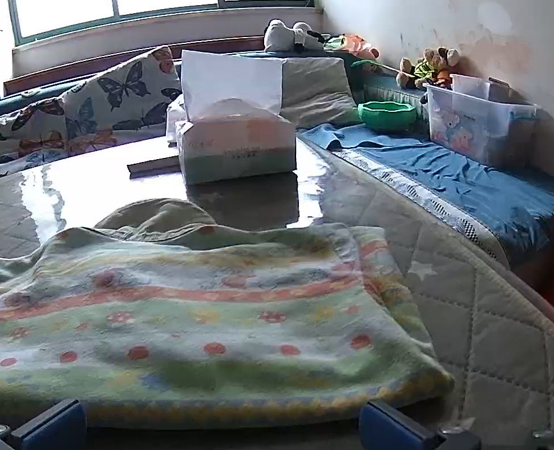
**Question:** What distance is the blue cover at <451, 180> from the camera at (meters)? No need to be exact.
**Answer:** 1.3

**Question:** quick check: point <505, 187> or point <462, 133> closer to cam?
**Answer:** point <505, 187>

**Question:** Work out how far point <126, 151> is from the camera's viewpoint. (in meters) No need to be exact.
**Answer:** 0.6

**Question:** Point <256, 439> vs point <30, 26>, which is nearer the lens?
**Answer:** point <256, 439>

